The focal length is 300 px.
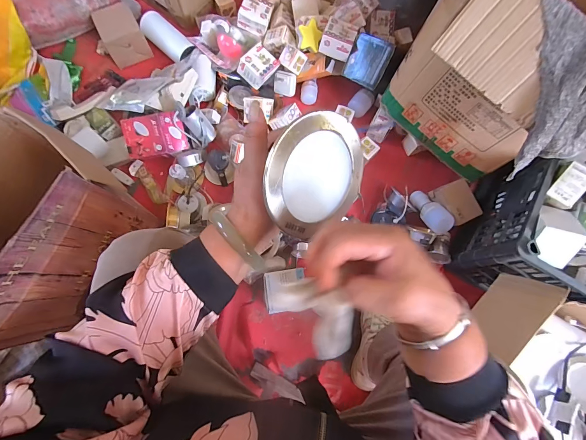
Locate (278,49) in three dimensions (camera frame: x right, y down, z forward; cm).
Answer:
(-4.1, -48.5, 87.2)

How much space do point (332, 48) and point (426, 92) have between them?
291 mm

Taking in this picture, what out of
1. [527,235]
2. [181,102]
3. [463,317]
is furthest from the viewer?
[181,102]

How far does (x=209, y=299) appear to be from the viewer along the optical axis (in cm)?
29.0

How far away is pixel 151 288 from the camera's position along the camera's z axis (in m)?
0.28

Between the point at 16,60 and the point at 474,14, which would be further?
the point at 16,60

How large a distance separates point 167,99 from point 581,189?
3.135ft

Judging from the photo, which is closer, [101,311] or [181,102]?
[101,311]

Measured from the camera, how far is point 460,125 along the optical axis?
68.1 centimetres

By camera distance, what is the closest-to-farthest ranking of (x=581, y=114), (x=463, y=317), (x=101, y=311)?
(x=463, y=317), (x=101, y=311), (x=581, y=114)

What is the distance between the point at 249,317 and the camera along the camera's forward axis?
0.78 metres

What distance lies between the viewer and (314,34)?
831mm

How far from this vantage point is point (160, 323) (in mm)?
275

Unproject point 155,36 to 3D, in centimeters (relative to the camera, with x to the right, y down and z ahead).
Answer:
(-41.3, -54.9, 91.8)

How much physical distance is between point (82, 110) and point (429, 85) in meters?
0.89

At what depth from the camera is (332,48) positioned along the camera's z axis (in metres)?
0.81

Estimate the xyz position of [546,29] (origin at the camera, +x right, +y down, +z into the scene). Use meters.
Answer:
(0.392, -0.294, 0.474)

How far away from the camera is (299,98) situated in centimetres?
92.0

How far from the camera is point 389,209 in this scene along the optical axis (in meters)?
0.83

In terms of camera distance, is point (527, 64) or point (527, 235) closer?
point (527, 64)

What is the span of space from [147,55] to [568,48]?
40.44 inches

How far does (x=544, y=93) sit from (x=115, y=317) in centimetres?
68.1

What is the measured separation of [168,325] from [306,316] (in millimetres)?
548
